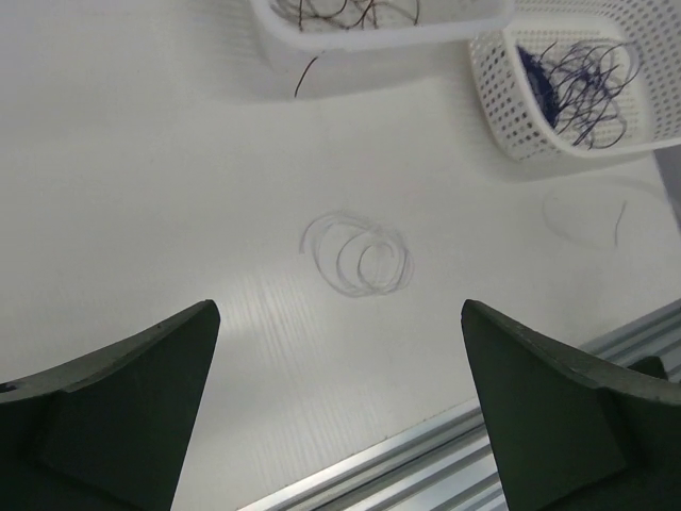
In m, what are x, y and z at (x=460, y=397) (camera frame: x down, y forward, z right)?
(0.142, 0.435, 0.123)

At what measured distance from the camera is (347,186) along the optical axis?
1.399ft

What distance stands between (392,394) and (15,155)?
38.3 centimetres

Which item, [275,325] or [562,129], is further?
[562,129]

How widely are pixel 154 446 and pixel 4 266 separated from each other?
301mm

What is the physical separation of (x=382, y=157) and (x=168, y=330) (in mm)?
371

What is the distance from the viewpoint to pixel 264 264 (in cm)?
38.4

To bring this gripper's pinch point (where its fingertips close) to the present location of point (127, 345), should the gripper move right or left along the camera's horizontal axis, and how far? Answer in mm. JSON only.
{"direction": "left", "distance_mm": 51}

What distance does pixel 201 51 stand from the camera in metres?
0.393

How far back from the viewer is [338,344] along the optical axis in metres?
0.397

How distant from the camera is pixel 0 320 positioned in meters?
0.307

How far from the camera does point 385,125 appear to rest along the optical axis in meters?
0.454

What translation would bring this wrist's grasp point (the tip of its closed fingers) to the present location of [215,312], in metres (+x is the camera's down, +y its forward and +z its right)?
(0.001, 0.000, -0.044)

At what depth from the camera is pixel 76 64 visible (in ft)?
1.157

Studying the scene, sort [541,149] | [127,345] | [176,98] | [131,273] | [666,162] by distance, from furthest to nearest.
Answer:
[666,162] > [541,149] > [176,98] > [131,273] > [127,345]

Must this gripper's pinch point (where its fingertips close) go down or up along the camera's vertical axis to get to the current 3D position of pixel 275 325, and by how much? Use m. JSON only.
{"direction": "down", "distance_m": 0.040}

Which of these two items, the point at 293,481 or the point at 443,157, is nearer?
the point at 293,481

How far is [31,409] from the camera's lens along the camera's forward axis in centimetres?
6.2

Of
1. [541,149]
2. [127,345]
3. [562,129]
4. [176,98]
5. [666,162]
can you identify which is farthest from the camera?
[666,162]

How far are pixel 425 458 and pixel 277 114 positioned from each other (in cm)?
37.0

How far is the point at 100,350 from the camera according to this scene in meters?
0.097

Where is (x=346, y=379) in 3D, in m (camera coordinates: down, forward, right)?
(0.111, 0.395, 0.003)

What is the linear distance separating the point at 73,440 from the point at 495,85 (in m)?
0.503

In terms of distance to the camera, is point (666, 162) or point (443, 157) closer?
point (443, 157)

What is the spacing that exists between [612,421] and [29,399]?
0.092 metres

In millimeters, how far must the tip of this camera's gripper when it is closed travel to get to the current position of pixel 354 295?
262

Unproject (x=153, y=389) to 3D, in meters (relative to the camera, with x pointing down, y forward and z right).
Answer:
(0.031, 0.101, -0.046)
